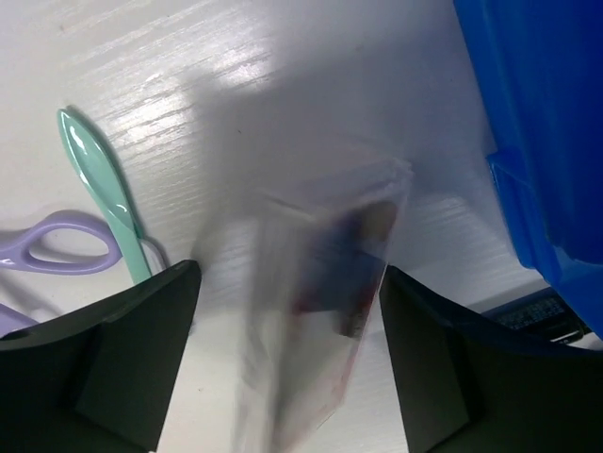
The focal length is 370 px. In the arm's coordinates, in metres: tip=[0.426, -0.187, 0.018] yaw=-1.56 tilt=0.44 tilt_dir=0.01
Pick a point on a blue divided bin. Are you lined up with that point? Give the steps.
Blue divided bin: at (560, 155)
Where the gripper would land: (286, 269)
Error right in the image ≈ 0.051 m
Error up in the image ≈ 0.064 m
Image right, in the arm's axes = (cos(yaw), sin(yaw)) = (cos(-1.56), sin(-1.56)) = (0.011, -1.000)
Image up, in the arm's axes = (-sin(yaw), cos(yaw)) = (1.000, 0.011)
Move = error right × image right + error up × image up = 0.051 × (0.011, -1.000) + 0.064 × (1.000, 0.011) = (0.065, -0.050) m
New position = tip + move = (0.426, -0.187) + (0.065, -0.050) = (0.491, -0.237) m
Length of the move = √(0.065² + (-0.050)²) = 0.082 m
Lined up (within 0.02 m)? 0.082 ≥ 0.02, so no
